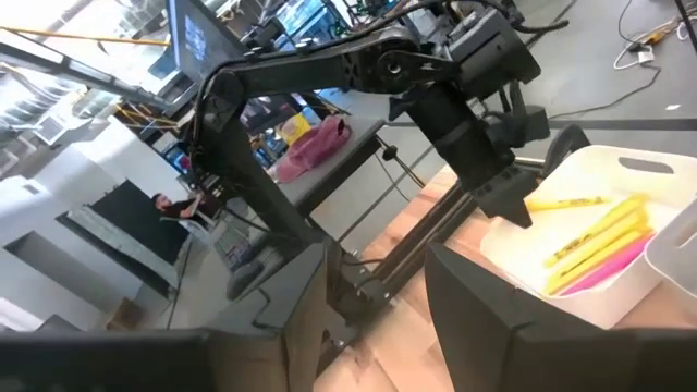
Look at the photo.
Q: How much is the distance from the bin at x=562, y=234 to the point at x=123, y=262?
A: 5708 mm
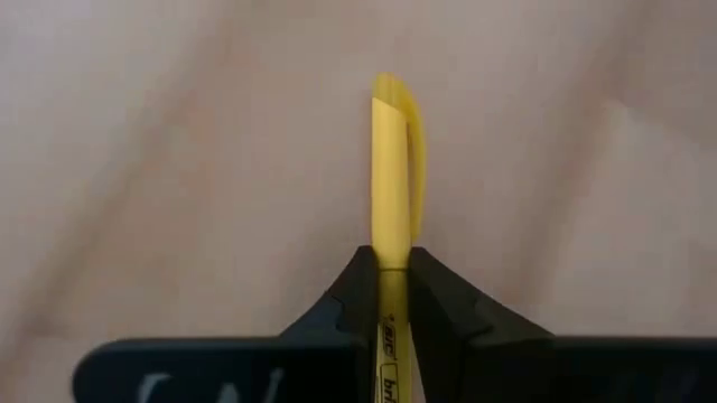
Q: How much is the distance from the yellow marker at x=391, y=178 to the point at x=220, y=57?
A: 73 mm
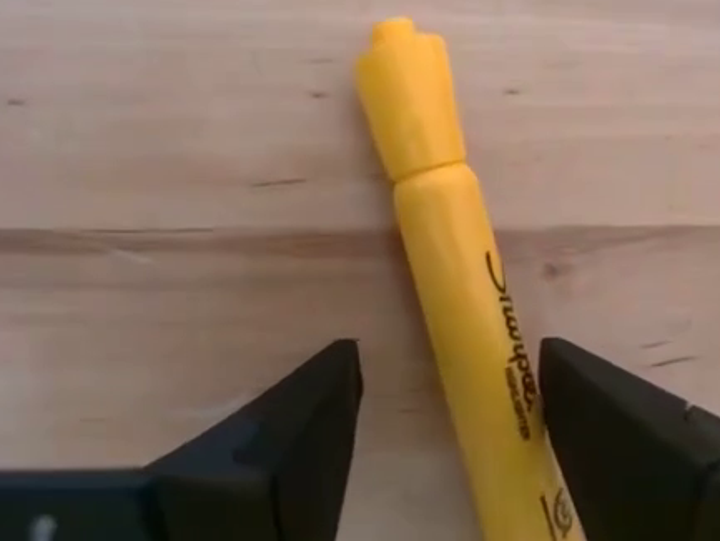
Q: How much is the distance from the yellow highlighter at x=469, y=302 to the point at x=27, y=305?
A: 81 mm
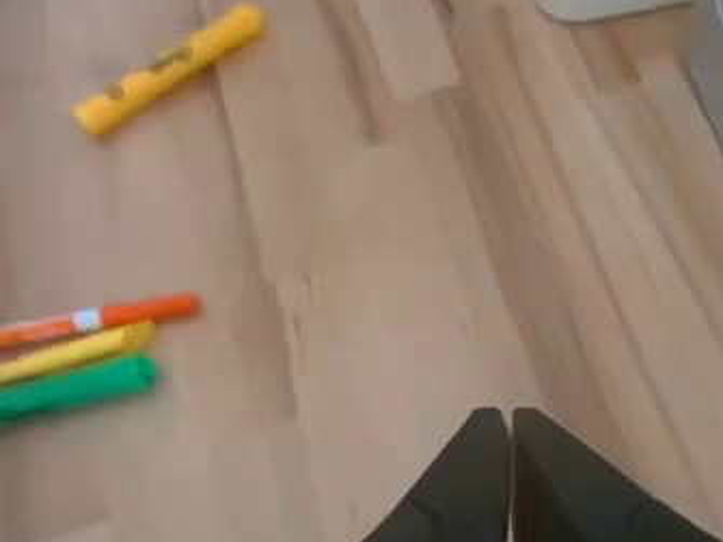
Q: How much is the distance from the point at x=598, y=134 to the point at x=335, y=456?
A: 221 mm
